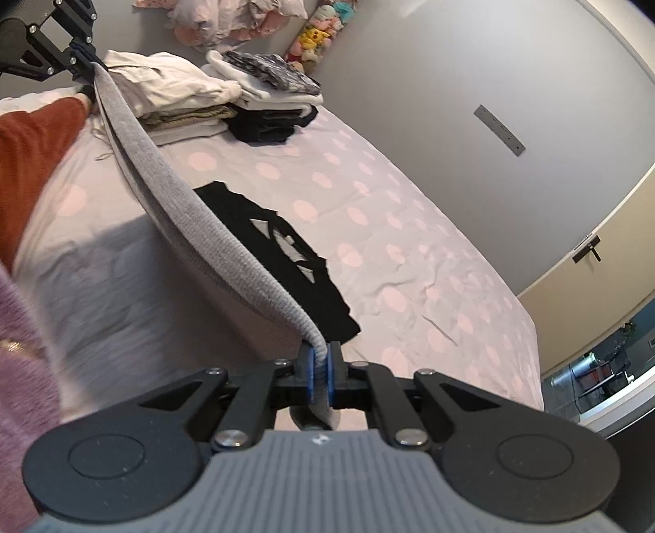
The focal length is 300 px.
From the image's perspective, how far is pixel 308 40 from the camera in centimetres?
187.4

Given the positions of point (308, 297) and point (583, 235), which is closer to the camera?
point (308, 297)

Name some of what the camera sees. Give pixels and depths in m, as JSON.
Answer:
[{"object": "black T-shirt", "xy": [283, 254], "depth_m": 0.590}]

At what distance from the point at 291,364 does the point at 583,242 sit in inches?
92.17

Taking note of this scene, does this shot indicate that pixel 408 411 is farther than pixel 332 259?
No

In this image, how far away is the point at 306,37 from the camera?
6.091 ft

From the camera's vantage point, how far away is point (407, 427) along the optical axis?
0.197ft

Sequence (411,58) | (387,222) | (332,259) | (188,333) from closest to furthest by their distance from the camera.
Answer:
1. (188,333)
2. (332,259)
3. (387,222)
4. (411,58)

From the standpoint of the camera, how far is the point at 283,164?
0.83 m

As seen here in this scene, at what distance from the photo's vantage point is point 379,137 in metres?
2.14

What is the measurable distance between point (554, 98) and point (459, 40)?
0.79m

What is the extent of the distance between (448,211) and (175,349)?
2.11 metres

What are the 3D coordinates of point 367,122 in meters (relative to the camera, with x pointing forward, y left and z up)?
(2.146, -0.347, 1.167)

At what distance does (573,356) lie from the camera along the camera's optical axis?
1826 millimetres

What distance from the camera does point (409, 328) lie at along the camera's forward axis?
27.25 inches

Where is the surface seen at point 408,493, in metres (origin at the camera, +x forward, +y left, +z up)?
(0.041, -0.014, -0.037)

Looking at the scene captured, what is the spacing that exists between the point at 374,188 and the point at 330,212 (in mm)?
344

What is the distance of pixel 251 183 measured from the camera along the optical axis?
2.305ft
